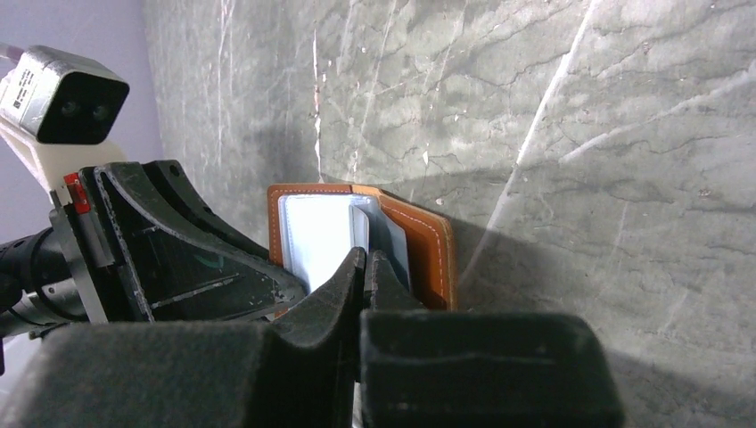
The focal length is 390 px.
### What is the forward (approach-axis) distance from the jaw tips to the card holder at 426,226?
7 mm or so.

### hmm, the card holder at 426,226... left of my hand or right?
Right!

